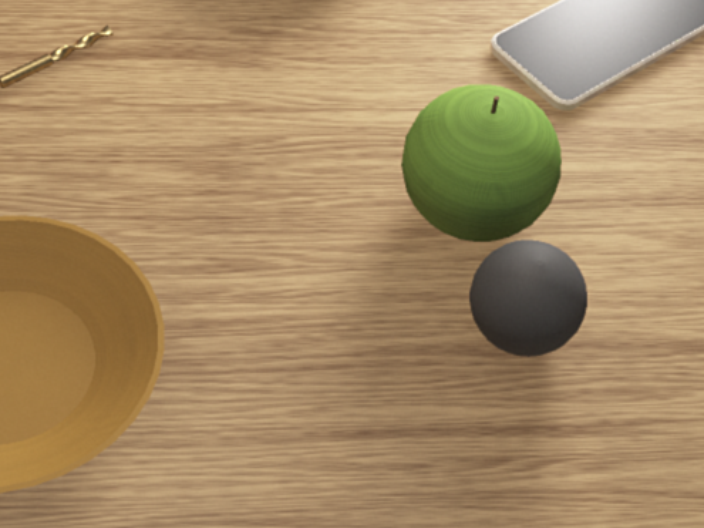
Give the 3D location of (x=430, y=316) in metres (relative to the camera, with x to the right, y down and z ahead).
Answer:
(0.040, 0.027, 0.639)

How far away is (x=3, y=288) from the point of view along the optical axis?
623 millimetres

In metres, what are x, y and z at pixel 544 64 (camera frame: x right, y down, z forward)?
(0.113, -0.118, 0.745)

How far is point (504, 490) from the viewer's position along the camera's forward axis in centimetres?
58.4

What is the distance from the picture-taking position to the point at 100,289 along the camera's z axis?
0.618m

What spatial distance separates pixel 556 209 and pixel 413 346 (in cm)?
12.4

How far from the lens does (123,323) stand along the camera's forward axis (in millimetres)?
607

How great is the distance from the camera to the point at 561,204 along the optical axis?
691mm

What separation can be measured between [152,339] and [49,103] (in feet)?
0.609

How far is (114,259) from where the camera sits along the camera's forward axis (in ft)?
2.033

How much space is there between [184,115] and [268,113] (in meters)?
0.047

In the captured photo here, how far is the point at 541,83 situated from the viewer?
0.736 m

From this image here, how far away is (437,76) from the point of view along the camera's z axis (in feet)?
2.441

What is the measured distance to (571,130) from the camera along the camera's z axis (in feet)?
2.381

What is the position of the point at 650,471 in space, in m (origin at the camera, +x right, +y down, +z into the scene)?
(0.140, 0.097, 0.596)
